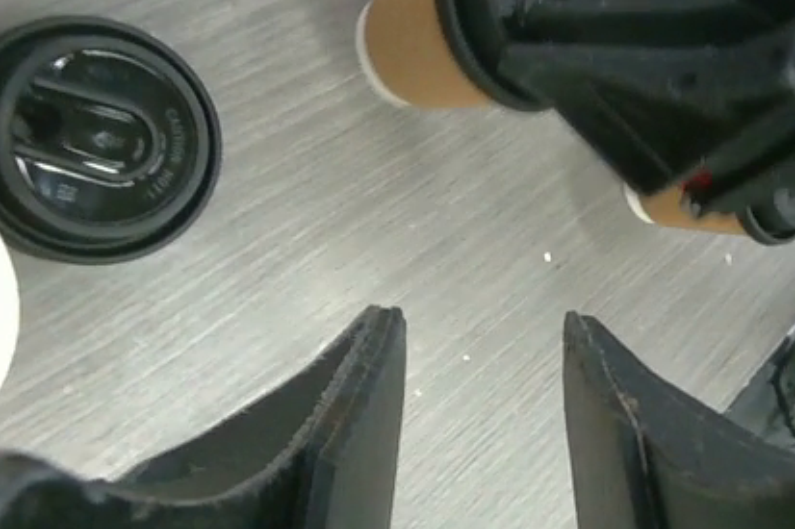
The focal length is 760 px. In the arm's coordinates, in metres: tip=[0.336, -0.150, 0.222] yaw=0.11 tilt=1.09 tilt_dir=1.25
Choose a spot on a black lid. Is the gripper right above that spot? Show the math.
Black lid: at (83, 129)
Spot straight below the gripper: (170, 299)
Gap right in the image ≈ -0.042 m
Gap up in the image ≈ 0.060 m
Image right, in the arm's axes = (cos(yaw), sin(yaw)) = (cos(0.11), sin(0.11)) = (0.994, 0.110)
Image up, in the arm's axes = (-sin(yaw), cos(yaw)) = (-0.110, 0.994)
Move = gap right × image right + gap up × image up = -0.042 × (0.994, 0.110) + 0.060 × (-0.110, 0.994) = (-0.048, 0.055) m
Goal = tip + move = (0.336, -0.150) + (-0.048, 0.055) = (0.288, -0.095) m
Length of the move = √((-0.048)² + 0.055²) = 0.073 m
Lined up (within 0.02 m)? 0.073 ≥ 0.02, so no
